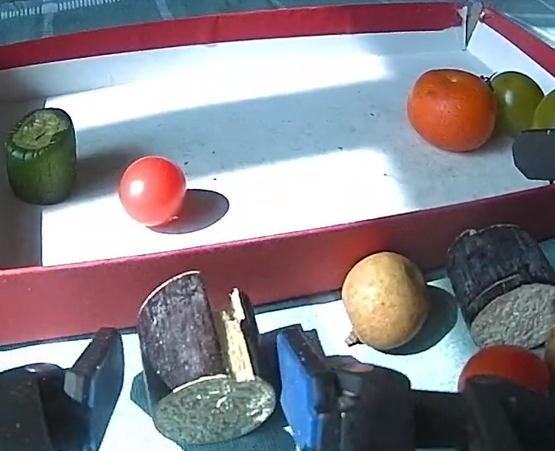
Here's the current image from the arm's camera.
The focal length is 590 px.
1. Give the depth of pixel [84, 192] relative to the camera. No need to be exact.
approx. 10 in
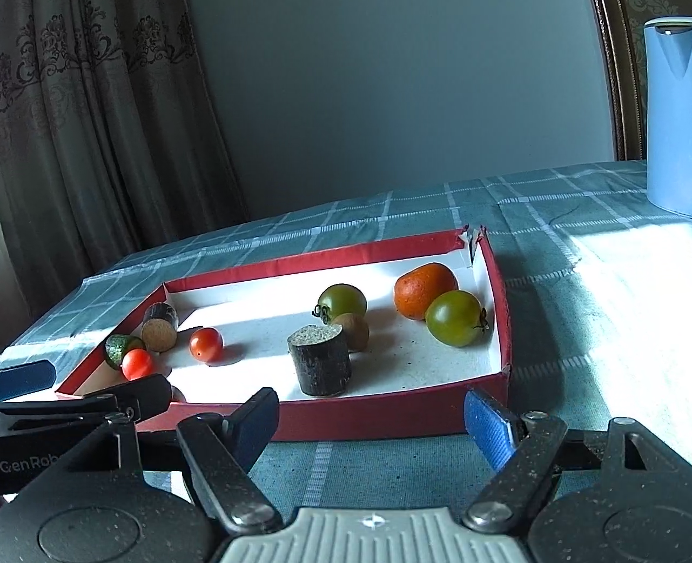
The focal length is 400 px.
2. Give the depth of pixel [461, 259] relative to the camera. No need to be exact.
approx. 13 in
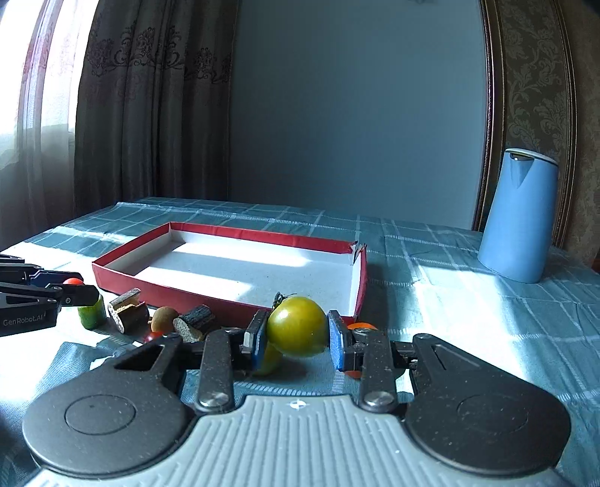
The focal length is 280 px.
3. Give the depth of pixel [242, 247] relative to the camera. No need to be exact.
approx. 17 in
